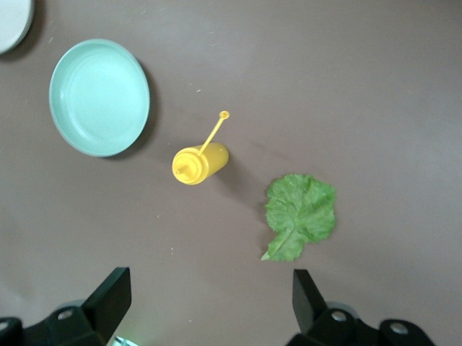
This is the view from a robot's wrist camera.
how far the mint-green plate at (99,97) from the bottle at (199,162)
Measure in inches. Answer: 11.7
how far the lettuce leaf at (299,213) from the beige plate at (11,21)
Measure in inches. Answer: 24.9
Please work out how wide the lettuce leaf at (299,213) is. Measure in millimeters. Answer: 111
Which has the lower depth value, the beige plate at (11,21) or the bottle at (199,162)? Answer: bottle
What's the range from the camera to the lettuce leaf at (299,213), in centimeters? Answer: 46.0
